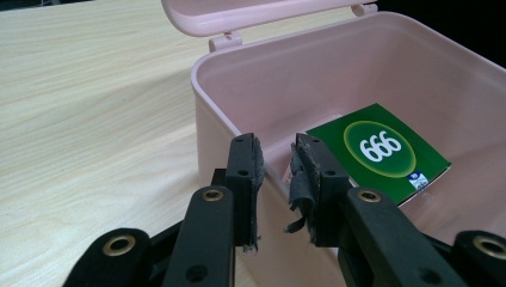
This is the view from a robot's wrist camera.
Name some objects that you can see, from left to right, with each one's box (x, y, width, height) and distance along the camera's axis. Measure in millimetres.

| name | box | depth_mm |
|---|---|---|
| pink plastic storage box | [163, 0, 343, 286] | 225 |
| green medicine box | [307, 104, 144, 100] | 185 |

